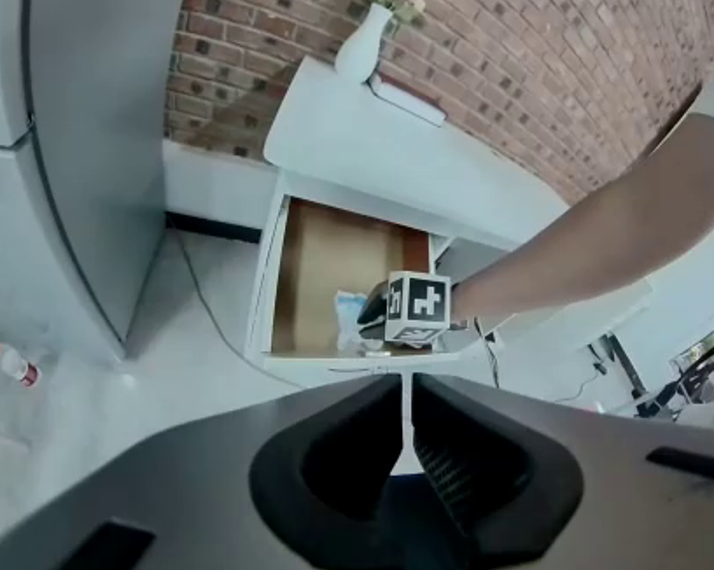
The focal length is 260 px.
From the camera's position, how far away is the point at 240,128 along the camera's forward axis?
82.8cm

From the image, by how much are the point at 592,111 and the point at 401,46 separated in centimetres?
104.9

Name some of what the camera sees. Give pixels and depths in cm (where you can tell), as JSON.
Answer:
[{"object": "grey cabinet", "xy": [77, 65]}, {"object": "drawer", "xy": [319, 278], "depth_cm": 53.6}, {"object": "white vase", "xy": [364, 42], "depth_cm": 54.9}]

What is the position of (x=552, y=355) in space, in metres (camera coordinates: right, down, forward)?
(1.395, 0.576, 1.615)

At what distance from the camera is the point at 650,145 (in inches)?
37.19

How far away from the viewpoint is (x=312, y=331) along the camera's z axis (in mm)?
509

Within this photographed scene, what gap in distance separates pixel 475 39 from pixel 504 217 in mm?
696

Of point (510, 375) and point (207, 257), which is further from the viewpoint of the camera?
point (510, 375)

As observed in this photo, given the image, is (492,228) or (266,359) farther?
(492,228)

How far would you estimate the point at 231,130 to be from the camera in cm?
82.9

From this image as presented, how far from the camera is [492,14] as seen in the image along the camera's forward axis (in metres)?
0.527

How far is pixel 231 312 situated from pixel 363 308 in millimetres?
714

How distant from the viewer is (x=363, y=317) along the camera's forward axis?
48.9 cm

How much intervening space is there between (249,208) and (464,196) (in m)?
0.905

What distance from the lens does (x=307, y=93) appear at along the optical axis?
446mm

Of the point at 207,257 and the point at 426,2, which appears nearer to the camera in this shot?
the point at 426,2

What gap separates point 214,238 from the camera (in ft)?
3.765

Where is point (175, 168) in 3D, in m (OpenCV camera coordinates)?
(-0.694, -0.402, 0.867)
